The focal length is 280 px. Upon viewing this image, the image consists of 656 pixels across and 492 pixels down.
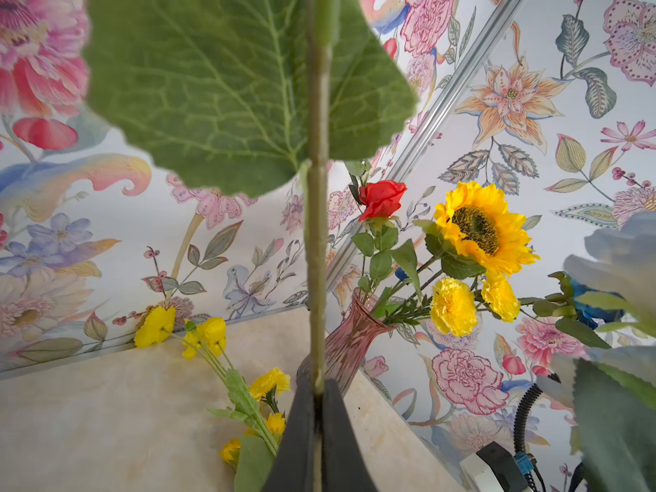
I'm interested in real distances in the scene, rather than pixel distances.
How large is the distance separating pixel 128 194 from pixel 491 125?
0.760 m

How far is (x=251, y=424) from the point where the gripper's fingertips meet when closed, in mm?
333

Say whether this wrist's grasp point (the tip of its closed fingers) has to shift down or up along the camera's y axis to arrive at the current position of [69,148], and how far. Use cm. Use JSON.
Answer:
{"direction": "up", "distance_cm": 13.3}

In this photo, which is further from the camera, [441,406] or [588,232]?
[441,406]

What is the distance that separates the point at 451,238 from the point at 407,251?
0.077 m

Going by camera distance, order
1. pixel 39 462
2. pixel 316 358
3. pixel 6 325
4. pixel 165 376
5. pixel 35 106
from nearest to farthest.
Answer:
pixel 316 358 → pixel 35 106 → pixel 39 462 → pixel 6 325 → pixel 165 376

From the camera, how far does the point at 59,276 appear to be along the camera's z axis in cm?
30.4

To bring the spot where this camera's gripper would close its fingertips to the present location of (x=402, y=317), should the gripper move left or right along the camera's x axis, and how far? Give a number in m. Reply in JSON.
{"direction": "right", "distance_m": 0.124}

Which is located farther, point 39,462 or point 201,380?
point 201,380

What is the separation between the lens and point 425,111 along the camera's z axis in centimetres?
70.5

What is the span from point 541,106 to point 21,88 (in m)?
0.857

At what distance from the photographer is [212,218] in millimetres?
414

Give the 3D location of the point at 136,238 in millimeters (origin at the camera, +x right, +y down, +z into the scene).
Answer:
(-244, -10, 343)

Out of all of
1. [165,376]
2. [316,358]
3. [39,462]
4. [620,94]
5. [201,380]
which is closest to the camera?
[316,358]

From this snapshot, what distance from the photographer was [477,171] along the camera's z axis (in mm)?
690

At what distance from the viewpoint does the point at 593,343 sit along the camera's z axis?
1.138 ft

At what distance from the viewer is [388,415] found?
64.6 centimetres

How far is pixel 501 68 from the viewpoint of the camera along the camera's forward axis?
67.2cm

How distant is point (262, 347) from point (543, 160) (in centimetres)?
72.6

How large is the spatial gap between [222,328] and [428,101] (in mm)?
667

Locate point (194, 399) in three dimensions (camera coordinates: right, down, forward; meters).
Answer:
(-0.201, 0.214, 0.410)

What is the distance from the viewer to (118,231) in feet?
1.057

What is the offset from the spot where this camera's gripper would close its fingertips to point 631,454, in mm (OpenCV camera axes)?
(124, 30, 20)

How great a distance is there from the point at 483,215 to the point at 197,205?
0.353 metres

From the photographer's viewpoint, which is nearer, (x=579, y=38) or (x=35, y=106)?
(x=35, y=106)

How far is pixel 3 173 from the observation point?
0.738 ft

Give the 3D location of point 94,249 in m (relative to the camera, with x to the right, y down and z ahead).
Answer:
(-0.275, 0.004, 0.315)
